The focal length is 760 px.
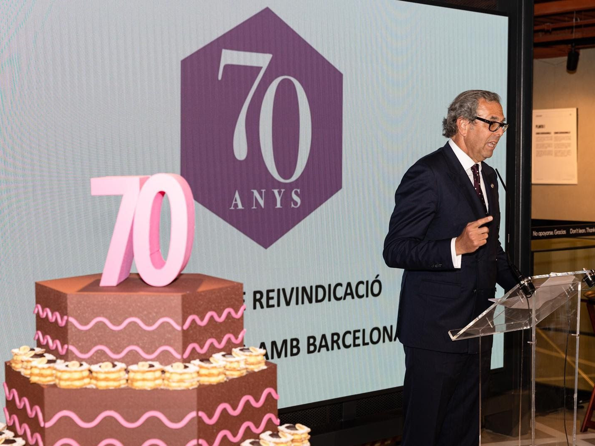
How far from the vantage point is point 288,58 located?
345cm

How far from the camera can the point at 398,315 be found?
9.37 feet

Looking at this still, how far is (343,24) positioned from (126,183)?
197 cm

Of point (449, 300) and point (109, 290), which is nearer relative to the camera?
point (109, 290)

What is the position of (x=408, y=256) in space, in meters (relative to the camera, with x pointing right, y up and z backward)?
(0.38, -0.12, -2.63)

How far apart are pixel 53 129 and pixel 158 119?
432 mm

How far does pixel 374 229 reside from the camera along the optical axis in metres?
3.74

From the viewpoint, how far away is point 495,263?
2.88 meters

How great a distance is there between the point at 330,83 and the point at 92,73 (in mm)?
1150

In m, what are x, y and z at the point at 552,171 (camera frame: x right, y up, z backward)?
(3.20, 0.64, -9.56)

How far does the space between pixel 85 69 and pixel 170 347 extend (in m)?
1.55

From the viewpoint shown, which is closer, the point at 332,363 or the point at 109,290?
the point at 109,290

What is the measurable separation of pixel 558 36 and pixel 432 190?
252 inches

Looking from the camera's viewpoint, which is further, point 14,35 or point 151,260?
point 14,35

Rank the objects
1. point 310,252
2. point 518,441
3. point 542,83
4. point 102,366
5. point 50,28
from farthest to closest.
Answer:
1. point 542,83
2. point 310,252
3. point 50,28
4. point 518,441
5. point 102,366

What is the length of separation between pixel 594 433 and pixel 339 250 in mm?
2059

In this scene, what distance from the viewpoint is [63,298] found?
5.90 ft

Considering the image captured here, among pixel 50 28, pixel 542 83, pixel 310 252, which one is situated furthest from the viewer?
pixel 542 83

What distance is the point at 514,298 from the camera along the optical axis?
2271 millimetres

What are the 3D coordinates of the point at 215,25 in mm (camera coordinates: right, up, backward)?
(-349, 847, -3236)

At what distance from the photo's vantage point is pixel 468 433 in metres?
2.71

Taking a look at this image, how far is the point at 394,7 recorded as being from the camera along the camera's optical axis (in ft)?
12.5

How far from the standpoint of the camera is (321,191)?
3551 mm
